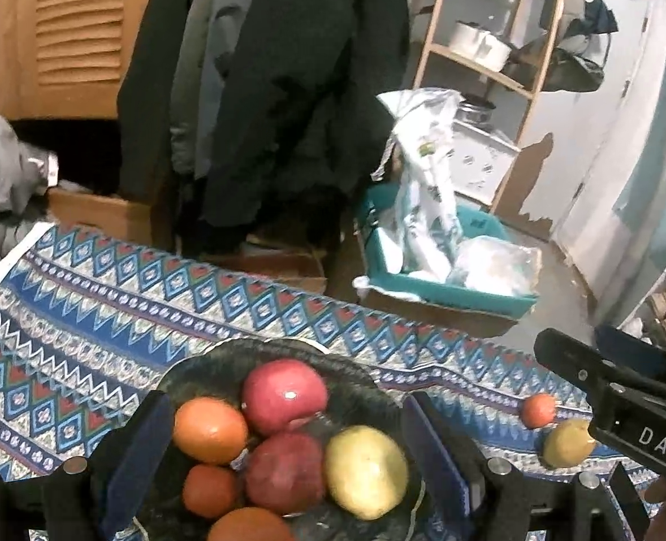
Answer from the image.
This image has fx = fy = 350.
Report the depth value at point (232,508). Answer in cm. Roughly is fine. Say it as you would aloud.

twenty-one centimetres

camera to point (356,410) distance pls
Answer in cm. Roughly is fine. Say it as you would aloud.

thirty-one centimetres

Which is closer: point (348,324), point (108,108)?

point (348,324)

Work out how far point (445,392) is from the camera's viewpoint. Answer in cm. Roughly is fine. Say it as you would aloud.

thirty-four centimetres

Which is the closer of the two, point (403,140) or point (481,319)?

point (403,140)

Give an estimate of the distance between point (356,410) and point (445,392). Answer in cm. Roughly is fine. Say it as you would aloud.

eleven centimetres

